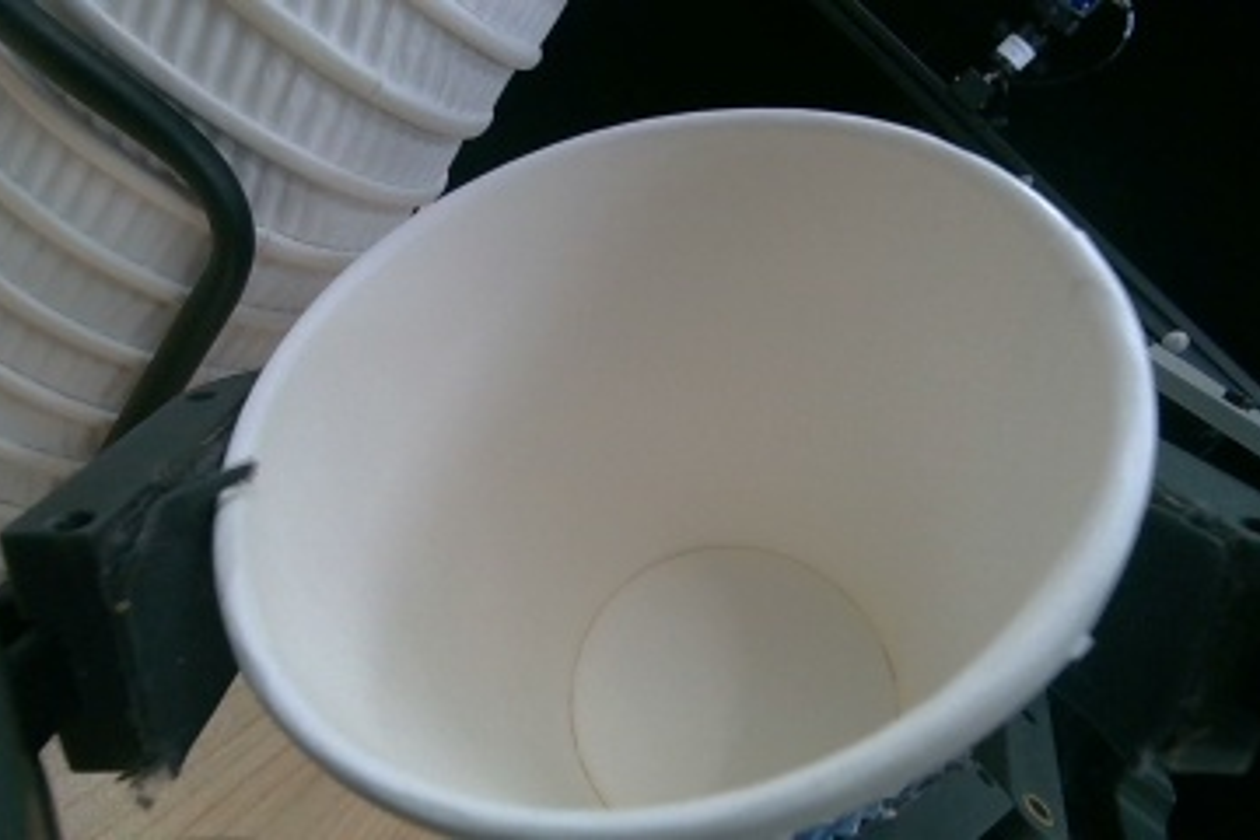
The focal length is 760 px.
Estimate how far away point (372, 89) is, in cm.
10.7
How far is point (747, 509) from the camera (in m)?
0.113
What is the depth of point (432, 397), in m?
0.098
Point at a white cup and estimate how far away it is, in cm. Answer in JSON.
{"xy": [677, 526], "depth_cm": 11.7}
